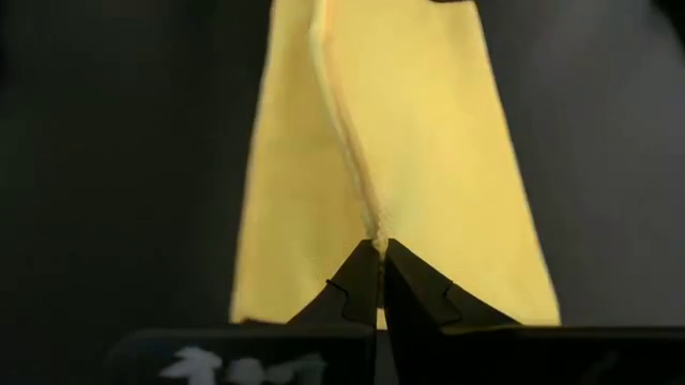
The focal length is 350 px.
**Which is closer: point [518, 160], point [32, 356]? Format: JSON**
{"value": "point [32, 356]"}

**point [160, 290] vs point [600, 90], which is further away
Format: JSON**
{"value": "point [600, 90]"}

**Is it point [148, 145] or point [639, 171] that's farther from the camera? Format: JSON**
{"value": "point [639, 171]"}

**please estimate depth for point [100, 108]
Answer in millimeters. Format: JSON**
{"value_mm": 196}

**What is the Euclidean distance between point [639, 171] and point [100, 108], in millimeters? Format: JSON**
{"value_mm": 439}

